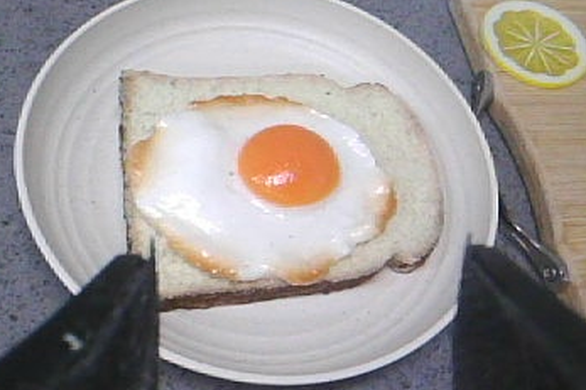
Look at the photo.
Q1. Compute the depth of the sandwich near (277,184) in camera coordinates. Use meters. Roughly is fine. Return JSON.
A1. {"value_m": 0.33}

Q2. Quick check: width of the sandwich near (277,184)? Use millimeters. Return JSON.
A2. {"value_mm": 134}

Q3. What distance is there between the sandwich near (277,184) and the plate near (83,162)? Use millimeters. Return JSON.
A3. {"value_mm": 82}

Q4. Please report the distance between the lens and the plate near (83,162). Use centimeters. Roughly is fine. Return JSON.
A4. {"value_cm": 34}

